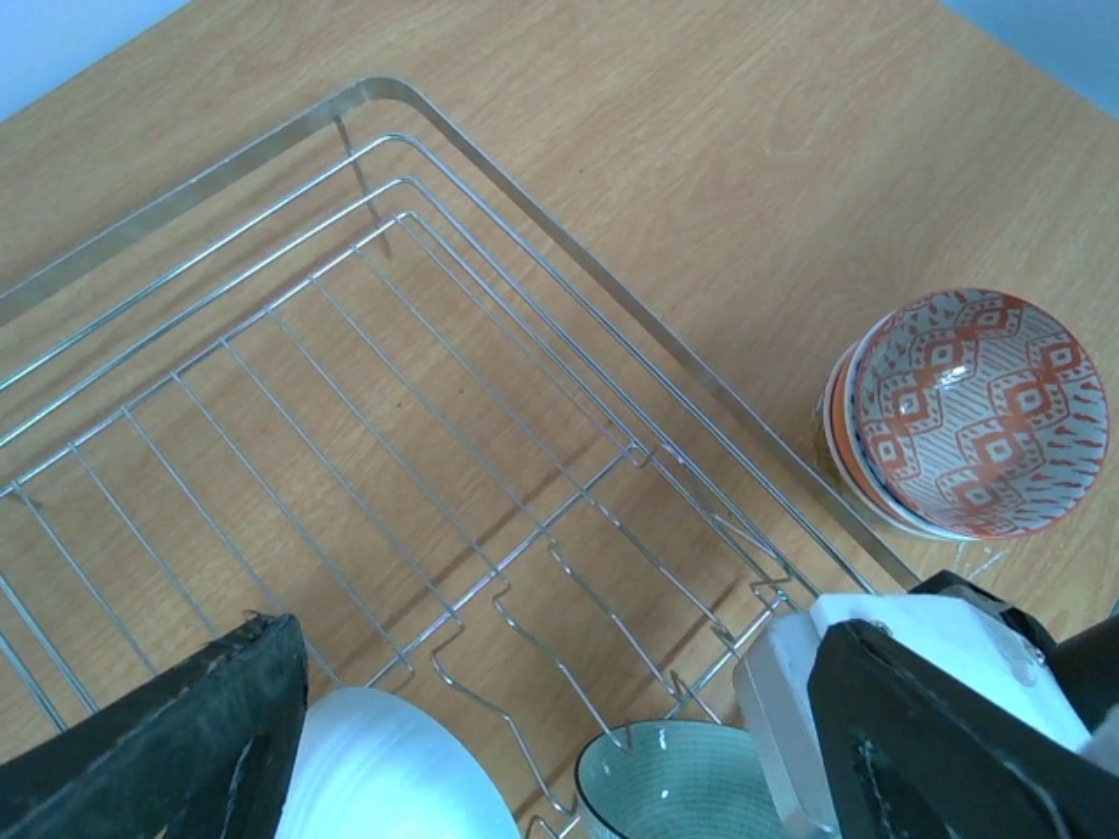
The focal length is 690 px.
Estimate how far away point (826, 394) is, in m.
0.35
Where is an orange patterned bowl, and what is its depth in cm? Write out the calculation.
Position in the image: (981, 402)
Opposite edges: (980, 291), (980, 537)
Apparent span = 537 − 291 = 246 px
Actual span ≈ 11.6 cm
Distance from the camera = focal length × actual span ÷ apparent span = 690 × 11.6 ÷ 246 = 32.5 cm
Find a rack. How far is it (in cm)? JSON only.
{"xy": [429, 450], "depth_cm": 38.6}
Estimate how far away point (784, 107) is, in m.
0.49
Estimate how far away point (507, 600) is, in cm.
36.3
